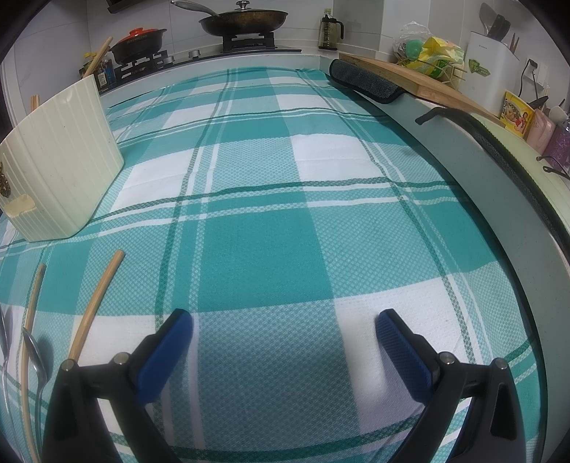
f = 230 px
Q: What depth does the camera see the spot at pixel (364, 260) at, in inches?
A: roughly 5.0 inches
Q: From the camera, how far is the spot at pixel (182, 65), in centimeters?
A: roughly 44.6 centimeters
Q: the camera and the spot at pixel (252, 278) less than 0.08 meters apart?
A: no
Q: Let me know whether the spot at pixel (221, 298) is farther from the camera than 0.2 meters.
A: no
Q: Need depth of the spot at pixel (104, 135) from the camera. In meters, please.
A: roughly 0.160 meters
